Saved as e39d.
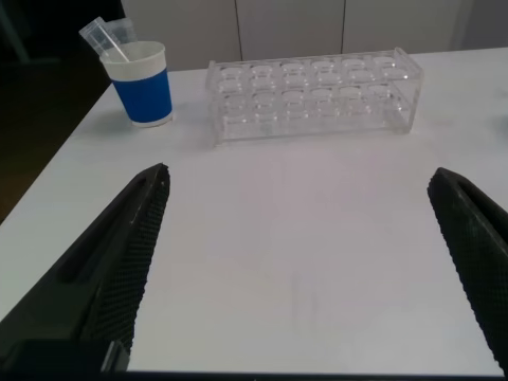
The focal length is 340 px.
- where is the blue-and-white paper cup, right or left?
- Left
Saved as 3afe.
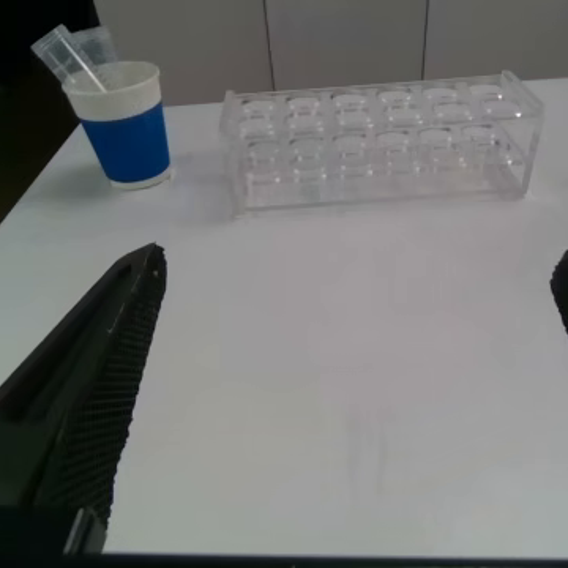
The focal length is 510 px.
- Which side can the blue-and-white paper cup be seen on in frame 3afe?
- Left
